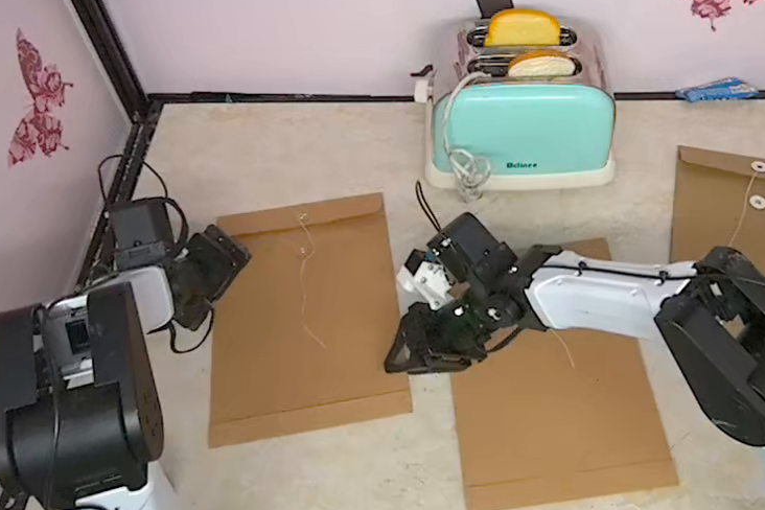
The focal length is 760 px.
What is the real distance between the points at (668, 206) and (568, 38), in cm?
28.5
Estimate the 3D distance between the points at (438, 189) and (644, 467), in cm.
46.9
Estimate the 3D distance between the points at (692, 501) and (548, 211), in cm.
41.8
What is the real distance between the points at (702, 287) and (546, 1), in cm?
65.0
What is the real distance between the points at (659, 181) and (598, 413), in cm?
38.2
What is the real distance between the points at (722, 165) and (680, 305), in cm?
62.6
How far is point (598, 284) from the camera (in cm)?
65.7
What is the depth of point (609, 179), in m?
1.11
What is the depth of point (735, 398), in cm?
55.0
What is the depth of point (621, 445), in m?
0.88
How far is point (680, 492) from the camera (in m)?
0.84
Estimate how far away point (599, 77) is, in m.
1.04
